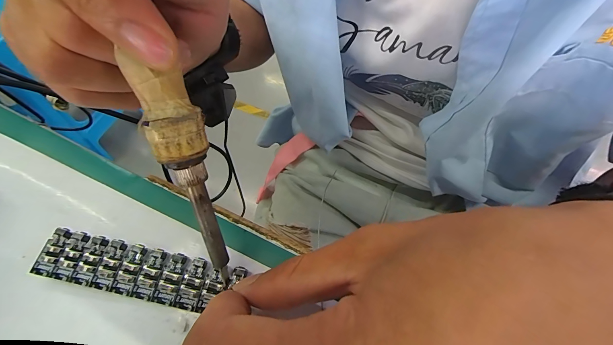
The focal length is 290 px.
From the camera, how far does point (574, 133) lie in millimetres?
198

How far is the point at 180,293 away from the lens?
140mm

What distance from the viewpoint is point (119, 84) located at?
11.7 cm

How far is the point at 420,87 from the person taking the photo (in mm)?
261

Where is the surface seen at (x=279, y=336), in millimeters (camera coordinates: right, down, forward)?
(-6, 39, 69)

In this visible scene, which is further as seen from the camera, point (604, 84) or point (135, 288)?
point (604, 84)

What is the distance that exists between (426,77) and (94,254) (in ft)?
0.866

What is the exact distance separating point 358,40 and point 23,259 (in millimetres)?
274

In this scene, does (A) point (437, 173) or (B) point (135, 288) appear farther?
(A) point (437, 173)

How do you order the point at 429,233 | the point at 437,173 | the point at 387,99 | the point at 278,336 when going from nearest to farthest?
1. the point at 278,336
2. the point at 429,233
3. the point at 437,173
4. the point at 387,99

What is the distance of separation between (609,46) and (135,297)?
296 mm

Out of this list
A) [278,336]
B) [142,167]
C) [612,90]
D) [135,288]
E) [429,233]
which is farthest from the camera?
[142,167]

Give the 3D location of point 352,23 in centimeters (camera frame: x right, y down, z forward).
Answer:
(4.0, -12.8, 24.7)

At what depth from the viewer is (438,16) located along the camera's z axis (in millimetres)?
191

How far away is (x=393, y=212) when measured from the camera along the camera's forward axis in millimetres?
321

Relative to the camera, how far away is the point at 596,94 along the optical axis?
0.180m

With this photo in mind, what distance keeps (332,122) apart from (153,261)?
181 mm

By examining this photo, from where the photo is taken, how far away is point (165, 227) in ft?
0.518

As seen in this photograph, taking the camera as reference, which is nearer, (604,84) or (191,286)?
(191,286)

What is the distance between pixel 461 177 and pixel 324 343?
8.81 inches

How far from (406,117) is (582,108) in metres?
0.135

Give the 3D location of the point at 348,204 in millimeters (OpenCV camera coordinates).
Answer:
(51, 38, 349)

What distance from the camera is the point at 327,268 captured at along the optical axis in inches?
4.18
